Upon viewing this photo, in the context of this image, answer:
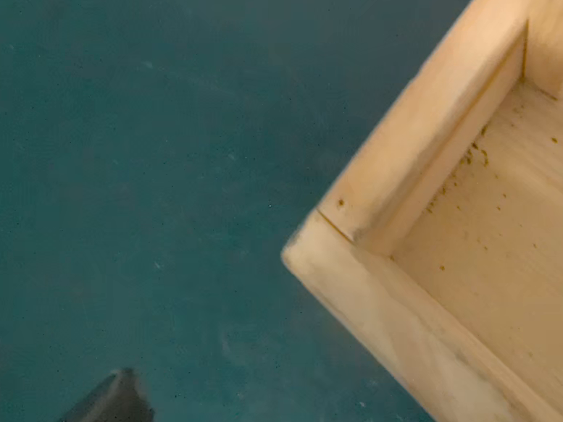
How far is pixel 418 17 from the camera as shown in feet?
0.640

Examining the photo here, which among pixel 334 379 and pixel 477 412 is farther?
pixel 334 379

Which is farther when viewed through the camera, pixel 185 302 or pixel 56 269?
pixel 56 269

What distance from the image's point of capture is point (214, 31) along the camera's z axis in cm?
23.5

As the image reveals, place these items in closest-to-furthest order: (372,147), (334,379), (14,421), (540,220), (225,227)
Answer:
(372,147) → (540,220) → (334,379) → (225,227) → (14,421)

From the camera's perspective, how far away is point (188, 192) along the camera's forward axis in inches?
8.82

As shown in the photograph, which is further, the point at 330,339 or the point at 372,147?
the point at 330,339

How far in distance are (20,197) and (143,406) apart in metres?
0.176

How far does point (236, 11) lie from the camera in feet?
0.761

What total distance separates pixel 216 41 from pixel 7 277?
13.4cm

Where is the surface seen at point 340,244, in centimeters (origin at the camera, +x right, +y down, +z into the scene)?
(1.7, 0.8, 13.8)

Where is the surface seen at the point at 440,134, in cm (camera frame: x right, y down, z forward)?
(4.7, -2.1, 13.6)

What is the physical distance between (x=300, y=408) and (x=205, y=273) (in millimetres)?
61

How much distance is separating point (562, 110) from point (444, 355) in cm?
10.0

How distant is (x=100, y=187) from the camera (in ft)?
0.795

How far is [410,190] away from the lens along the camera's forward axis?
0.483 ft

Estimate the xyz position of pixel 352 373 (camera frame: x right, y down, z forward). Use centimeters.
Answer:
(2.7, 5.3, 18.5)

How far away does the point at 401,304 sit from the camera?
0.427ft

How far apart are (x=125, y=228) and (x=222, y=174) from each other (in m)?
0.048

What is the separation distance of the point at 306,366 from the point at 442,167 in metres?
0.085

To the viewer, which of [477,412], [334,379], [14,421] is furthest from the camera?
[14,421]

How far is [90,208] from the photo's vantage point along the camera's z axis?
242 mm

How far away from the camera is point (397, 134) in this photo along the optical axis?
138 millimetres
